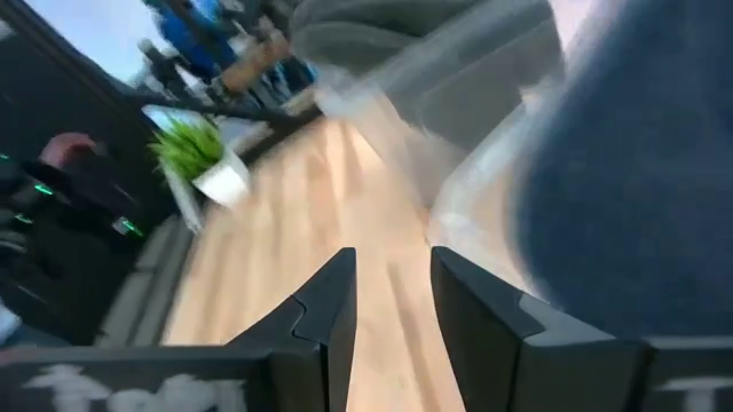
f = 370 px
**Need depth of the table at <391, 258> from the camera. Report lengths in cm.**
Around 34.9 cm

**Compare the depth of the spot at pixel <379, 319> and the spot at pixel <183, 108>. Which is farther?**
The spot at pixel <183, 108>

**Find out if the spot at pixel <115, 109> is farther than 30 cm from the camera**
Yes

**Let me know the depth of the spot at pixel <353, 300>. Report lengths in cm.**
Around 8.6 cm

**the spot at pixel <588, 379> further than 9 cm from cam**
No

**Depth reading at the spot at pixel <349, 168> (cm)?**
Around 50.5 cm

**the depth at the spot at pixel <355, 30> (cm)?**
Around 28.2 cm

